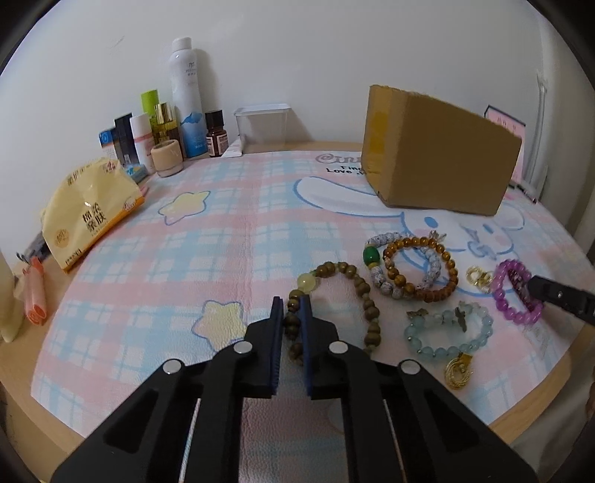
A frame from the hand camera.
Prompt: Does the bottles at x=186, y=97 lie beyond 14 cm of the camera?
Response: Yes.

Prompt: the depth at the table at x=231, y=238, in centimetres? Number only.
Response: 18.3

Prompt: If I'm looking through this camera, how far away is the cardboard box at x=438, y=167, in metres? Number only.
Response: 0.179

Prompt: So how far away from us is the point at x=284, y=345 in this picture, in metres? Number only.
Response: 0.114

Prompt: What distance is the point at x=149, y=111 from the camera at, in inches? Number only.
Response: 11.2

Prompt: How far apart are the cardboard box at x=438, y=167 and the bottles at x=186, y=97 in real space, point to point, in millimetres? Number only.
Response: 394

